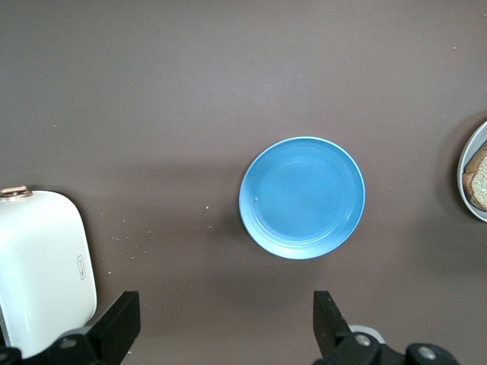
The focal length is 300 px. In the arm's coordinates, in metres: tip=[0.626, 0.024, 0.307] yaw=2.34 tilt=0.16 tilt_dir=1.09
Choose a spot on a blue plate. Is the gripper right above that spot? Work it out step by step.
Blue plate: pixel (301, 201)
Where the gripper would land: (229, 178)
Error right in the image: about 0.117 m
Error up in the image: about -0.041 m
Image right, in the arm's axes = (cos(yaw), sin(yaw)) = (cos(2.34), sin(2.34)) = (-0.696, 0.718)
Image up, in the arm's axes = (-sin(yaw), cos(yaw)) = (-0.718, -0.696)
Move = error right * image right + error up * image up = 0.117 * (-0.696, 0.718) + (-0.041) * (-0.718, -0.696) = (-0.052, 0.113) m
Goal = tip + move = (0.626, 0.024) + (-0.052, 0.113) = (0.574, 0.137) m
Length of the move = sqrt((-0.052)^2 + 0.113^2) = 0.124 m
Lined up (within 0.02 m)? 0.124 >= 0.02, so no
